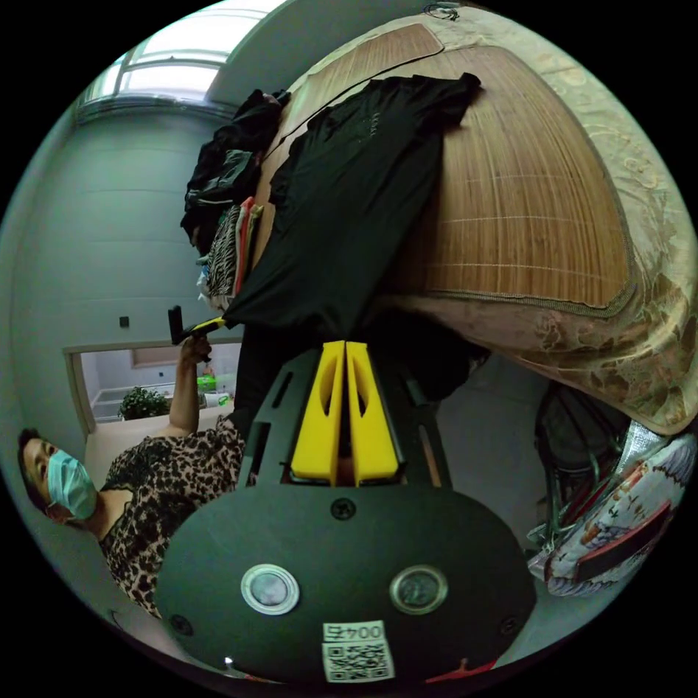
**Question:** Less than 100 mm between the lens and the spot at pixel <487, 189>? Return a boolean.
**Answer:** false

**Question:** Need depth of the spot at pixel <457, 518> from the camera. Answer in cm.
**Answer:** about 4 cm

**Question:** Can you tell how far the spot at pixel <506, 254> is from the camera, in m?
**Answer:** about 0.20 m

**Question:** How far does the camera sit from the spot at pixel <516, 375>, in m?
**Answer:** about 0.69 m

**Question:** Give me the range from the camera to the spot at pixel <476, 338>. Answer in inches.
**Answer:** about 11 in

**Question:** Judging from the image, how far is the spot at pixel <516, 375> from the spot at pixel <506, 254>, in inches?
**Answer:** about 29 in

